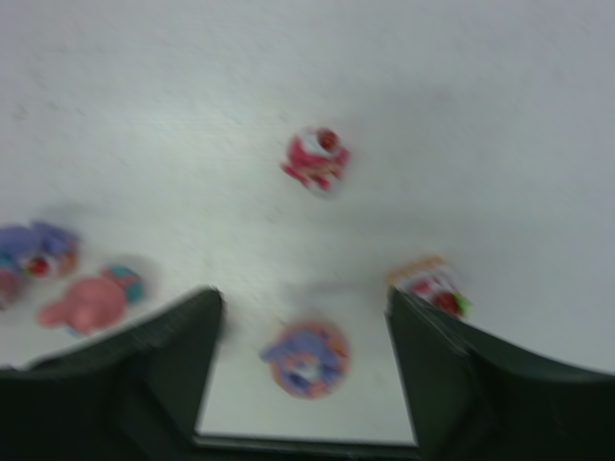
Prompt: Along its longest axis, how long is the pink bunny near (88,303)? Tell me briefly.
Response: I'd guess 3.1 inches.

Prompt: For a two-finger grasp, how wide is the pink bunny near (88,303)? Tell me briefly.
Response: I'd put it at 1.5 inches.

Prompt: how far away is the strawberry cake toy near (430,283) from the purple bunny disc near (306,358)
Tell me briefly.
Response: It comes to 4.1 inches.

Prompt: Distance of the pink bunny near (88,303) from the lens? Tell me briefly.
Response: 10.2 inches or so.

